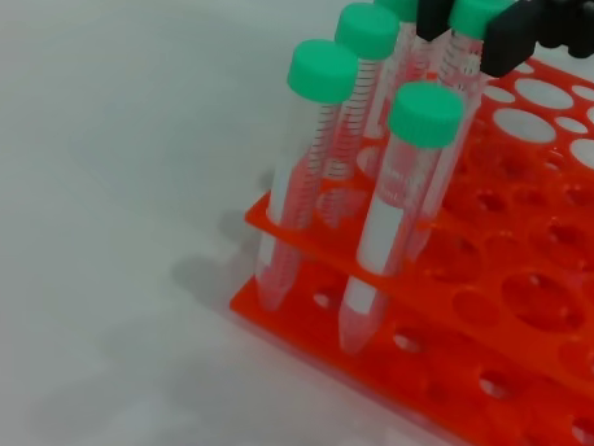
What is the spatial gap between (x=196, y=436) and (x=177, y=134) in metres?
0.171

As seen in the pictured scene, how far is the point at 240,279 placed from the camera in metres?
0.323

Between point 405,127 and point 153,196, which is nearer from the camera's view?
point 405,127

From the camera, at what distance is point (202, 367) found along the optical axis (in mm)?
286

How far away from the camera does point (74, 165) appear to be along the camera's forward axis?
357mm

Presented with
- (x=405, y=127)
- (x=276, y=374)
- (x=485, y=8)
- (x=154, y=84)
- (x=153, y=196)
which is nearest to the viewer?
(x=405, y=127)

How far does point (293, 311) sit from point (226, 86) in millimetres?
172

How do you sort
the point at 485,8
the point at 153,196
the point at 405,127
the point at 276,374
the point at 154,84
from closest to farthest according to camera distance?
1. the point at 405,127
2. the point at 485,8
3. the point at 276,374
4. the point at 153,196
5. the point at 154,84

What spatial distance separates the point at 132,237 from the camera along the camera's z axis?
0.329 metres

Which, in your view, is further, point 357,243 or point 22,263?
point 22,263

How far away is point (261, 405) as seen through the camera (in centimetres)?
27.9

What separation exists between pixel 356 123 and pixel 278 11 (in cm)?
24.7

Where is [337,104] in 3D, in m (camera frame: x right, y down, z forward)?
(0.013, -0.037, 0.245)

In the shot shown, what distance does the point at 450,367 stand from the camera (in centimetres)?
29.6

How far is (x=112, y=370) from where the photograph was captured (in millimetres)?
278

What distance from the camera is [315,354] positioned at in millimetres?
292

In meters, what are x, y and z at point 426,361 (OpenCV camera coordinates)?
(0.048, 0.051, 0.297)

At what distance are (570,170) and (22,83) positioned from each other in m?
0.267

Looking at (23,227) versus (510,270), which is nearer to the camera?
(510,270)

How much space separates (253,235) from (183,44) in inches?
6.40

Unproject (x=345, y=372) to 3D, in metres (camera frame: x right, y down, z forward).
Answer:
(0.018, 0.055, 0.289)

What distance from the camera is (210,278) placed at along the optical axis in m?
0.320
